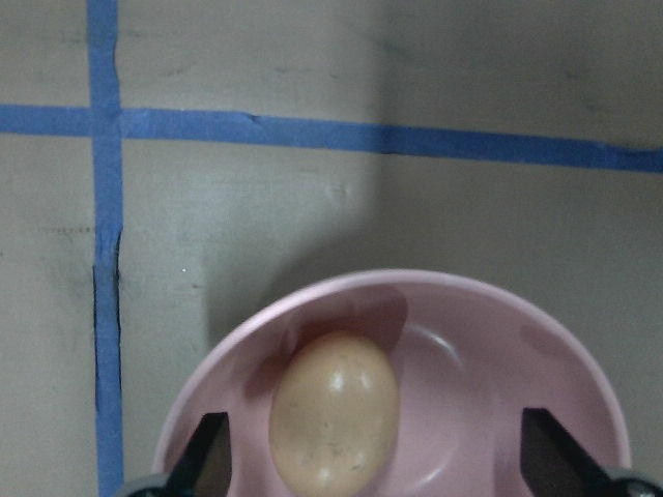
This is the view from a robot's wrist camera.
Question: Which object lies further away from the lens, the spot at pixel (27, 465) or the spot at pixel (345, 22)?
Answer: the spot at pixel (27, 465)

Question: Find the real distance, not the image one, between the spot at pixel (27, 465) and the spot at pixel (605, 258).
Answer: approximately 24 cm

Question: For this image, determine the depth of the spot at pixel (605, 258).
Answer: approximately 18 cm

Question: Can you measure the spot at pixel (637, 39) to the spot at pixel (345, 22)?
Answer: approximately 10 cm

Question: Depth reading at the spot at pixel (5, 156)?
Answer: approximately 17 cm

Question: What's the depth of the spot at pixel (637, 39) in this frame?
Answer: approximately 17 cm

